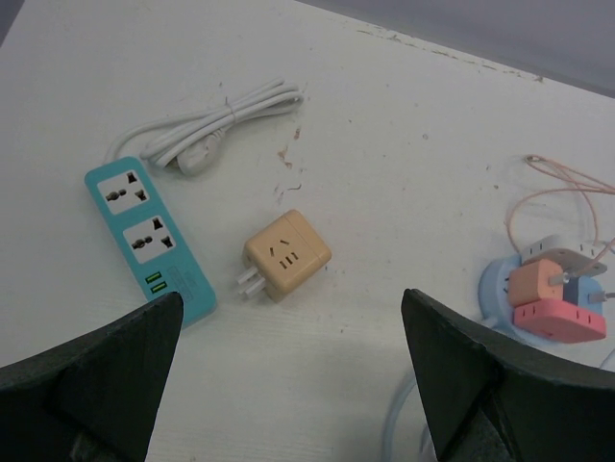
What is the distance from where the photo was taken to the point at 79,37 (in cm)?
39.5

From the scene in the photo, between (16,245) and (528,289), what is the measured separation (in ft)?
1.549

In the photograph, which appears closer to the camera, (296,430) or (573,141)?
(296,430)

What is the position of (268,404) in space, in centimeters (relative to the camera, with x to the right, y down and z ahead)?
(-3.9, 14.9, 32.5)

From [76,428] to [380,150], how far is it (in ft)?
1.335

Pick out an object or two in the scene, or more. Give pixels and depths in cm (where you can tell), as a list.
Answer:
- bundled white cord [216, 124]
- white plug [563, 252]: 36.5 cm
- orange plug [534, 284]: 36.1 cm
- teal power strip [144, 236]: 31.7 cm
- pink plug [557, 323]: 34.9 cm
- yellow adapter [286, 255]: 31.2 cm

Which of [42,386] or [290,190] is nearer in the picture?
[42,386]

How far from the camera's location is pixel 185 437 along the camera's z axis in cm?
30.3

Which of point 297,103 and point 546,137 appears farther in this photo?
point 546,137

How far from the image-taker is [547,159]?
1.641 feet

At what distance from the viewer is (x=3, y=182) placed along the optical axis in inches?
13.06

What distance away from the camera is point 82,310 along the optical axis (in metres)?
0.314

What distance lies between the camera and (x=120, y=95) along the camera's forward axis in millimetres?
385

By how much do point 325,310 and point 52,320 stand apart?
0.235 metres

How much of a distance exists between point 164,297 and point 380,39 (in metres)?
0.483

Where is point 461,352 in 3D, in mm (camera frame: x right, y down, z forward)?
(37, 29, 92)

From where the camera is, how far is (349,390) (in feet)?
1.133

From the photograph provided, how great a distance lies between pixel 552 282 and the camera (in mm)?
359
